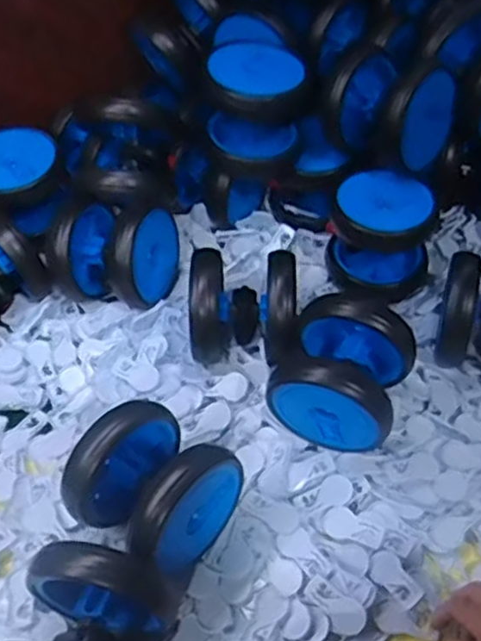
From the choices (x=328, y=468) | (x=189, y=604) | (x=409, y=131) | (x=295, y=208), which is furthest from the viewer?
(x=295, y=208)

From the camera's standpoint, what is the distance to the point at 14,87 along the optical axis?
979 mm

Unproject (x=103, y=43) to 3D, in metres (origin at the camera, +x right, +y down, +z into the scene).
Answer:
(-0.201, -0.407, 1.043)

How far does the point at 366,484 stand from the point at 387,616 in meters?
0.133

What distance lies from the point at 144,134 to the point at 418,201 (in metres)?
0.357

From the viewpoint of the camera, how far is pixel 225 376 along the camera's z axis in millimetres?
804

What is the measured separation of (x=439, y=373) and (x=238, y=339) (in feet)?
0.807

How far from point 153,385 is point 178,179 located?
35.2cm

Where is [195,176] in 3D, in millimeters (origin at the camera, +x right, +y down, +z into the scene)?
(-65, -210, 1013)

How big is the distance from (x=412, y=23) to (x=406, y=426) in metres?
0.577

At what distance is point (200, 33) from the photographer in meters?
1.046

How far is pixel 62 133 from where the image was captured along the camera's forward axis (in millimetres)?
1039

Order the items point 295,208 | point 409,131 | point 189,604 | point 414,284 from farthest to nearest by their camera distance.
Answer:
point 295,208, point 414,284, point 409,131, point 189,604

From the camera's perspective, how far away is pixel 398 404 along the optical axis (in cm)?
77.4

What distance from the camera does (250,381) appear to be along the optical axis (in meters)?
0.807

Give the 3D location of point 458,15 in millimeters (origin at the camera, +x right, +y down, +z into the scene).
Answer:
(295, -411, 924)

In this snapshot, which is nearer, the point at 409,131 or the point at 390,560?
the point at 390,560

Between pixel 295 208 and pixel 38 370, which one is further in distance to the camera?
pixel 295 208

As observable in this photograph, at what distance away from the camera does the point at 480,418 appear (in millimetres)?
754

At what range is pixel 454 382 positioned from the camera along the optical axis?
79.7 cm

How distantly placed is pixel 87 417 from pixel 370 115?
1.671 ft

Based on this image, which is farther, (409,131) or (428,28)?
(428,28)

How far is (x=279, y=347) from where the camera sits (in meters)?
0.768
